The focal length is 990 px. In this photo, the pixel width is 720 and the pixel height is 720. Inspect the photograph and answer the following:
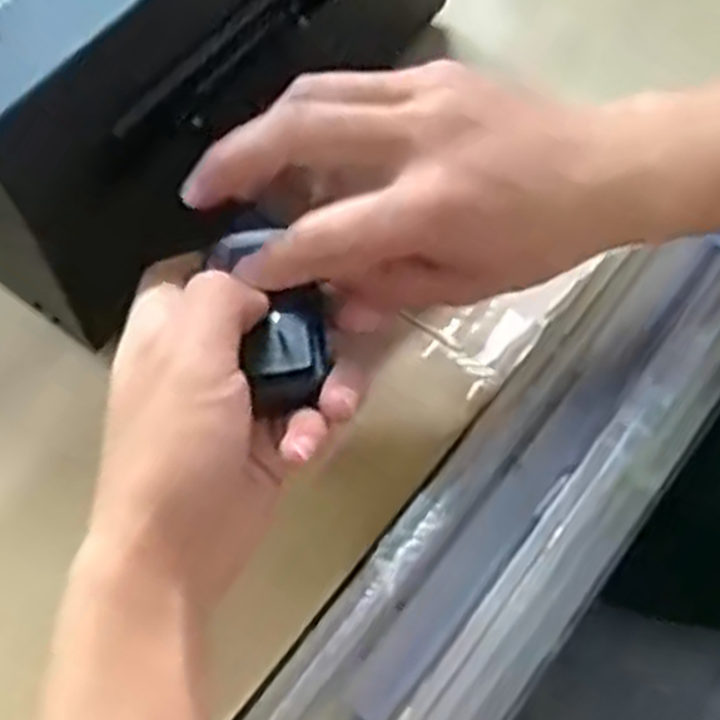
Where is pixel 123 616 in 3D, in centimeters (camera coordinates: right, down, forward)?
(-7.0, 7.6, 29.4)

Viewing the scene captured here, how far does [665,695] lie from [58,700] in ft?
1.148

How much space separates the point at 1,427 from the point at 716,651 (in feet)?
1.238

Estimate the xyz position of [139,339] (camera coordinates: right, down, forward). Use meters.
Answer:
(-0.073, -0.006, 0.328)

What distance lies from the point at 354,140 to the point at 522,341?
5.56 inches

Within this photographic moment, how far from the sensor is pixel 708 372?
0.418 m

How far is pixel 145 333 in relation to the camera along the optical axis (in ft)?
1.082

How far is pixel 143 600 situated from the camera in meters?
0.298

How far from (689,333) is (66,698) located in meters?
0.279

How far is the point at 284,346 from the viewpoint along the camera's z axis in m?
0.347

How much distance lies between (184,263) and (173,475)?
99mm

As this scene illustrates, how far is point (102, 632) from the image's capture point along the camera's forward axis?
0.954 feet

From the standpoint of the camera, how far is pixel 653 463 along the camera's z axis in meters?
0.403

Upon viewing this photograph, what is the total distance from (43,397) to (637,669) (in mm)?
337

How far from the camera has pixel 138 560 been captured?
0.300m

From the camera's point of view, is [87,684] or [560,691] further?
[560,691]

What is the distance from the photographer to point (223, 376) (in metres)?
0.318

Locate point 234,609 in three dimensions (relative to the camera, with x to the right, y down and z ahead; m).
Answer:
(-0.052, 0.104, 0.415)

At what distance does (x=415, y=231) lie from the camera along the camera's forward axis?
0.334 meters
